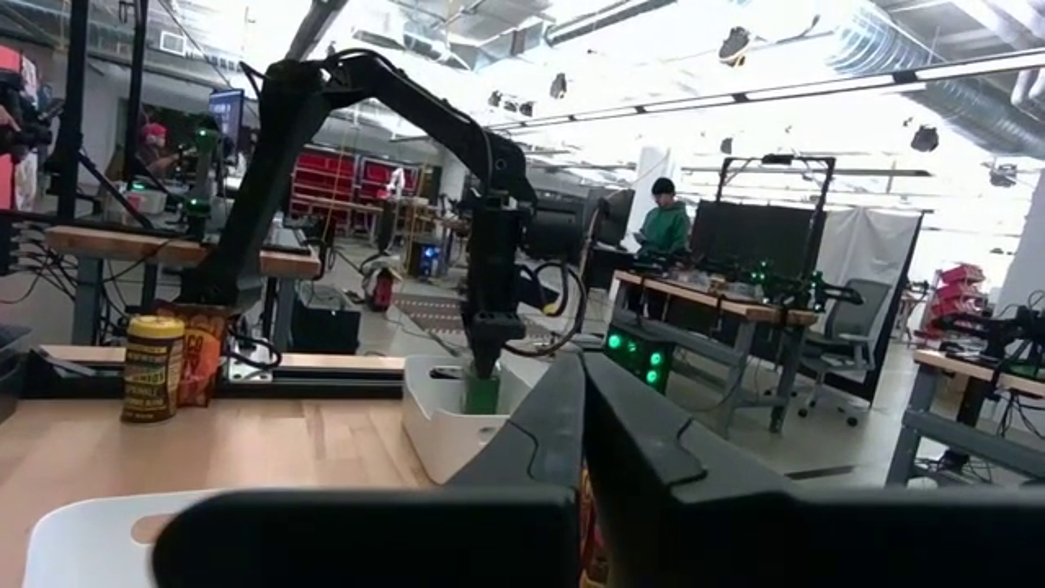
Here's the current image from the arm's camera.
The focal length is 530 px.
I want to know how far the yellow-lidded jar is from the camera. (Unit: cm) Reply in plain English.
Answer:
From the lens, the yellow-lidded jar is about 54.4 centimeters away.
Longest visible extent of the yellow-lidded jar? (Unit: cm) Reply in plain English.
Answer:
The longest measurement of the yellow-lidded jar is around 11.2 centimeters.
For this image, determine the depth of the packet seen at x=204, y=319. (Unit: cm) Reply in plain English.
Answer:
In camera coordinates, the packet seen at x=204, y=319 has a depth of 60.8 centimeters.
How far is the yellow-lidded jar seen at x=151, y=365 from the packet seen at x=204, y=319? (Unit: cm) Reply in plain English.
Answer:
The packet seen at x=204, y=319 lies at a distance from the yellow-lidded jar seen at x=151, y=365 of about 8.0 centimeters.
